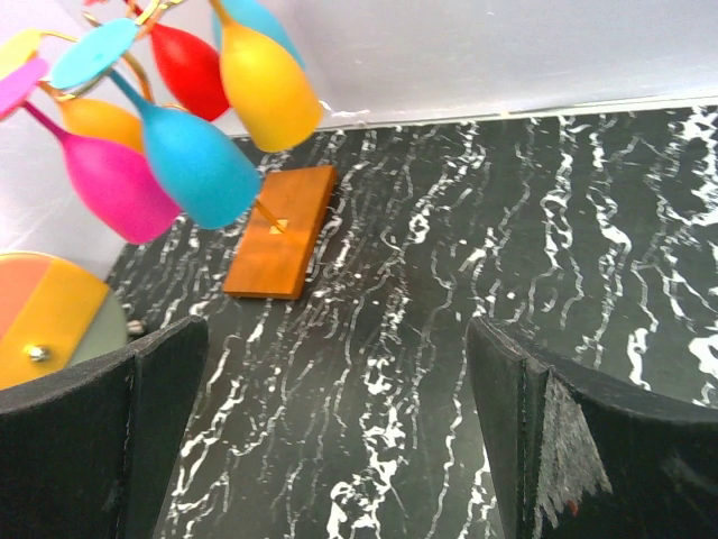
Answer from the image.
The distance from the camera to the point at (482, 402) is 13.0 centimetres.
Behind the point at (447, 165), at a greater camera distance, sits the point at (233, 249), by 9.2 centimetres.
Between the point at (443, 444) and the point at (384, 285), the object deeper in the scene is the point at (384, 285).
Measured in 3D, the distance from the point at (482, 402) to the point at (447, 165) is 50.0 centimetres.
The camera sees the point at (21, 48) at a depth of 40.9 centimetres.
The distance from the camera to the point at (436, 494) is 40.3 centimetres.
